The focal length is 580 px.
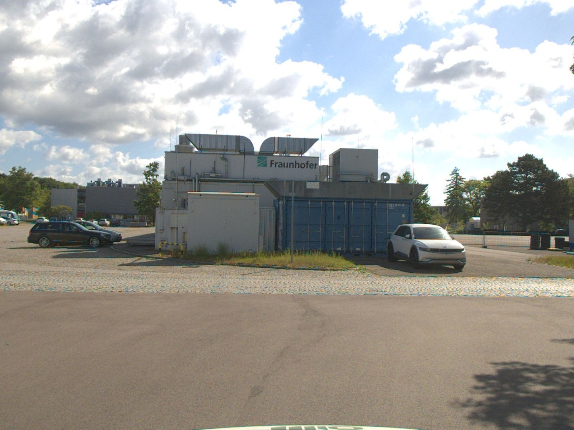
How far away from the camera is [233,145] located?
32.3 metres

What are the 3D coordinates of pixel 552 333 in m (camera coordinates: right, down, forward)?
(3.93, 1.67, 8.58)

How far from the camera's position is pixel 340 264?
21.1 meters

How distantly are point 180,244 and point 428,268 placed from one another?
12.7 meters

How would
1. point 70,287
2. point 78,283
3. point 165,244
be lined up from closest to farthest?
point 70,287 → point 78,283 → point 165,244

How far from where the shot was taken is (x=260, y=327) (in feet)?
27.6

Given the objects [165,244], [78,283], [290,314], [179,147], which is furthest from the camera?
[179,147]

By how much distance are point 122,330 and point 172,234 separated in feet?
70.4

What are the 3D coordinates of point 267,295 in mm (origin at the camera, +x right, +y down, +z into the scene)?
(-426, 1639, 12424)

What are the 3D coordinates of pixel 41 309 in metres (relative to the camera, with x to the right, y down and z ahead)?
(-4.09, 1.50, 9.63)

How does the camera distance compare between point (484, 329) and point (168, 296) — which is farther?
point (168, 296)

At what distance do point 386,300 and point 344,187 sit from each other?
14.5 metres

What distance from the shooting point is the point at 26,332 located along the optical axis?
7622mm

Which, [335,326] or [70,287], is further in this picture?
[70,287]

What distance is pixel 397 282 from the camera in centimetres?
1616

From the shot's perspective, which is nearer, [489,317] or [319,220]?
[489,317]

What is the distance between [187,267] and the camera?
2143 cm

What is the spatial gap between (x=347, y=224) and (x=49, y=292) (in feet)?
53.2

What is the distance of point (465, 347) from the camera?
744 cm

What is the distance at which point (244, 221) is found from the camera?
2526 centimetres

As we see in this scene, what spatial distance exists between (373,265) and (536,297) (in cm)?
962

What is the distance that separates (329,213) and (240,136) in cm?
860

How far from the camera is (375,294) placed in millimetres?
13289
